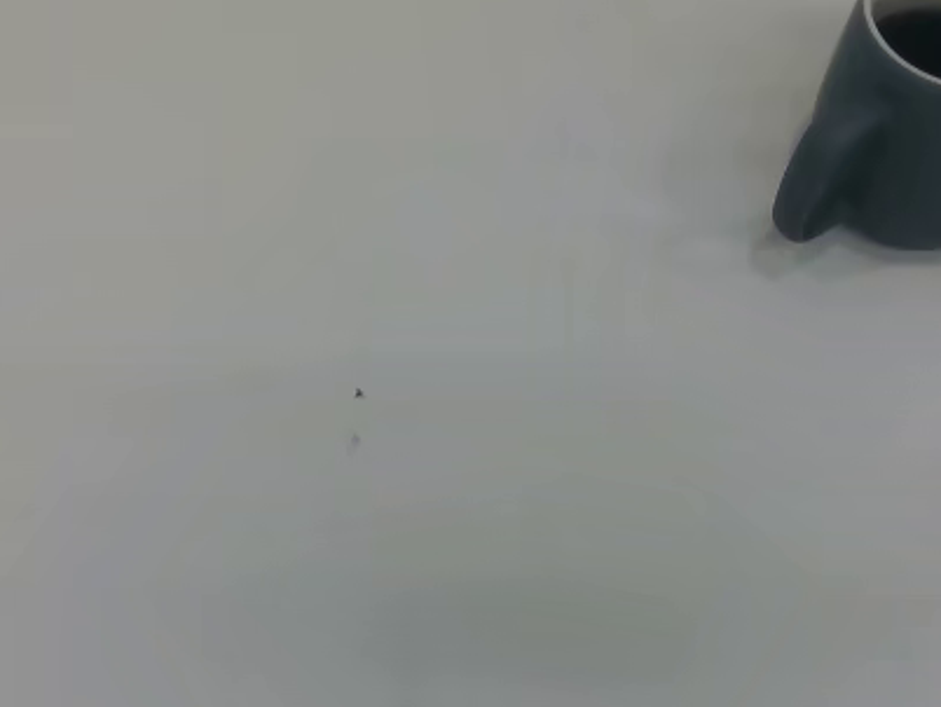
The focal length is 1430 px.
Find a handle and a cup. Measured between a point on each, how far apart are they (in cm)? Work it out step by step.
Handle: pixel (832, 153), depth ≈ 52.5 cm
Cup: pixel (930, 141), depth ≈ 52.5 cm
Gap across the image ≈ 3.6 cm
Depth gap = 52.5 - 52.5 = 0.0 cm
Total distance = sqrt(gap across the image^2 + depth gap^2) = sqrt(3.6^2 + 0.0^2) = 3.6 cm
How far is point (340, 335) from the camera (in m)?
0.568
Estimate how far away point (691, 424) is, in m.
0.549
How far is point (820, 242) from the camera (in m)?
0.588
